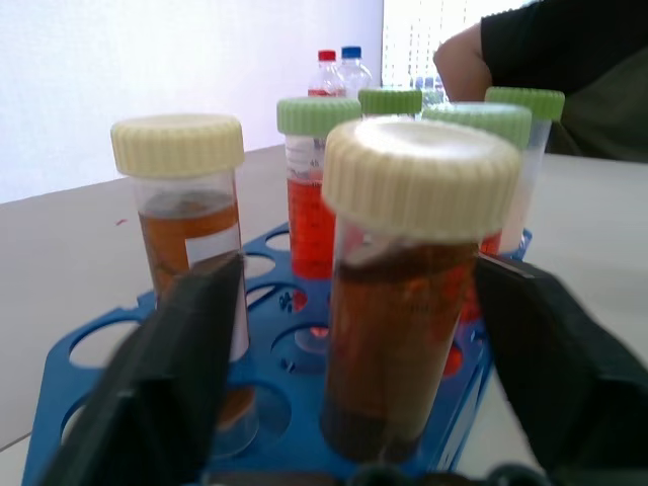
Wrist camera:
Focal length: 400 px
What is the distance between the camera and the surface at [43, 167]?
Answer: 57.7 centimeters
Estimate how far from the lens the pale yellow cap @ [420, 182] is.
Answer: 6.9 centimeters
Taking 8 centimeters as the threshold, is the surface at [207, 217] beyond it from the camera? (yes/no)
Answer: Yes
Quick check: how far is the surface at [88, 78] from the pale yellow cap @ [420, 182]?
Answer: 68.5 centimeters
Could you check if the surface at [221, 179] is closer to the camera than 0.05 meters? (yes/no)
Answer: No
